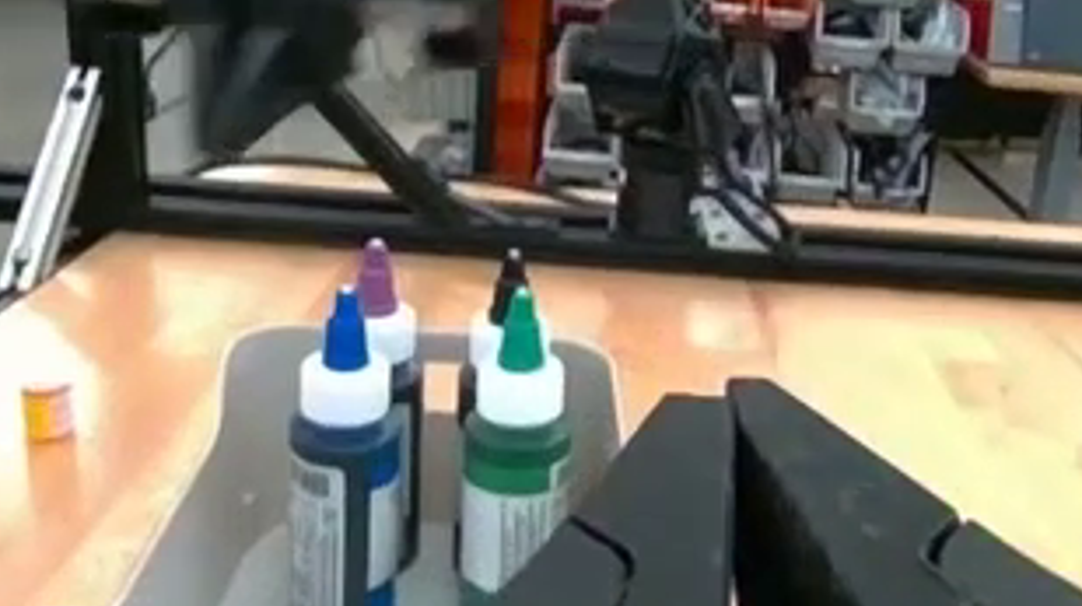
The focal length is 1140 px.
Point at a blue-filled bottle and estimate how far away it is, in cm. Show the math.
Position in the image: (341, 429)
Endpoints: (292, 467), (397, 467)
Size in pixels = 397 - 292 = 105 px
Physical size ≈ 3.2 cm
Distance from the camera = focal length · physical size / size in pixels = 1140 · 3.2 / 105 = 34.7 cm
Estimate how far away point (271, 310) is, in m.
0.641
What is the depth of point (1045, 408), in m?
0.586
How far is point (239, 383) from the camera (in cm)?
40.1
